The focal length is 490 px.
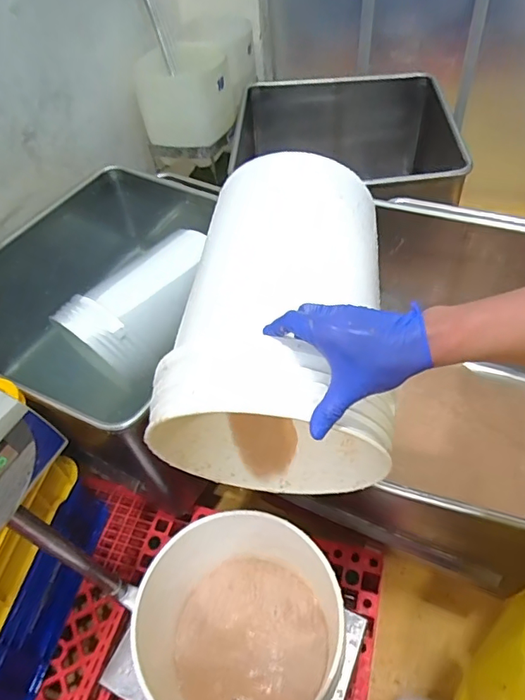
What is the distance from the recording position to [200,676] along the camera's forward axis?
2.648ft

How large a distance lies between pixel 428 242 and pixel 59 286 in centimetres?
92.5

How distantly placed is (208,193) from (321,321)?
0.941m

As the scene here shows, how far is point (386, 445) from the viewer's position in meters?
0.541

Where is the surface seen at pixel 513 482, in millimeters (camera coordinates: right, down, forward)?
(631, 333, 1239)

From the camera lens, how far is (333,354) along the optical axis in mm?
446

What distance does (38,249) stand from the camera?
125.7cm

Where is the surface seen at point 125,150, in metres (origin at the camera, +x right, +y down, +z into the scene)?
(-0.431, -0.626, 1.550)

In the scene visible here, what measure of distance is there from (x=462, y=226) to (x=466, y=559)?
28.09 inches

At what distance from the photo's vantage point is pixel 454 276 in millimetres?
1258

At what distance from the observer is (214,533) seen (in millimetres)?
787

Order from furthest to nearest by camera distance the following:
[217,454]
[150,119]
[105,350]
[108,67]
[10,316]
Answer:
1. [150,119]
2. [108,67]
3. [10,316]
4. [105,350]
5. [217,454]

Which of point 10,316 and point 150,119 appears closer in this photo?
point 10,316

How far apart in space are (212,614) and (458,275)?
0.958 metres

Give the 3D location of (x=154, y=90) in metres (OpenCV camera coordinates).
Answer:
(-0.335, -0.805, 1.529)

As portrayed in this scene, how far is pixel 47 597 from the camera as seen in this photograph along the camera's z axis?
3.457ft

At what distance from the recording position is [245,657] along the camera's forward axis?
0.812 metres

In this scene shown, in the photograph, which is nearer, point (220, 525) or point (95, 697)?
point (220, 525)

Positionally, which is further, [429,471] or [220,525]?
[429,471]

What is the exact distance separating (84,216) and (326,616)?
117.2 cm

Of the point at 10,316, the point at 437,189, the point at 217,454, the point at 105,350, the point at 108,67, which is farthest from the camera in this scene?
the point at 108,67

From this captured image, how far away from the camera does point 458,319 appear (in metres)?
0.409

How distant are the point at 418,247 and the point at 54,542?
40.39 inches
